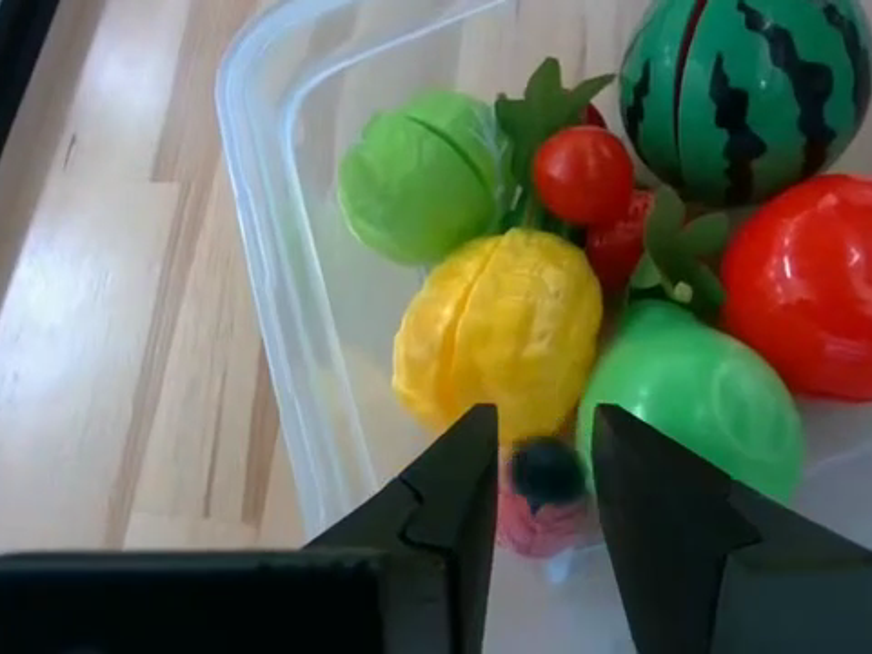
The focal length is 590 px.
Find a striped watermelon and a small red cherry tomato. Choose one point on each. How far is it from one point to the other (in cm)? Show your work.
Striped watermelon: at (747, 91), depth ≈ 13.2 cm
Small red cherry tomato: at (584, 173), depth ≈ 13.7 cm
Difference in the image plane ≈ 4.0 cm
Depth difference = 13.7 − 13.2 = 0.5 cm
Total distance = √(difference in the image plane² + depth difference²) = √(4.0² + 0.5²) = 4.0 cm
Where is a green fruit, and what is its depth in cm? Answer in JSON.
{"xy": [698, 400], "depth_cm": 11.5}
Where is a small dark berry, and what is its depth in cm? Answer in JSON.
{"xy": [547, 471], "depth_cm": 11.9}
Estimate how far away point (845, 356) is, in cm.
12.3
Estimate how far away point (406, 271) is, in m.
0.190
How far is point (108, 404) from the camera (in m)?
0.191
